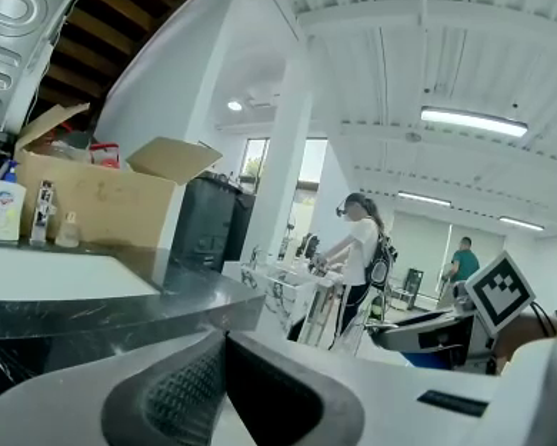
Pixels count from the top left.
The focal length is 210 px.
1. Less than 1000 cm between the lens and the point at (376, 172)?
yes
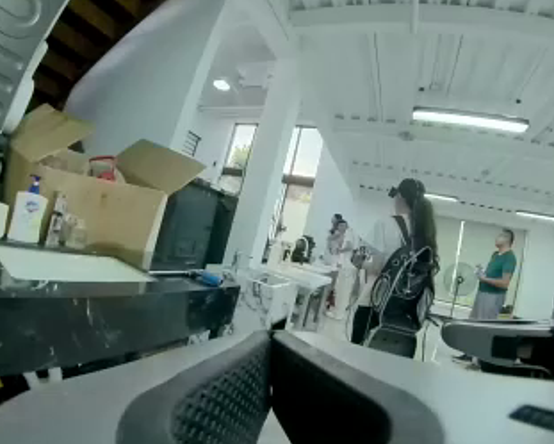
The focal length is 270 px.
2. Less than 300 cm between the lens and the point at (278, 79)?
yes
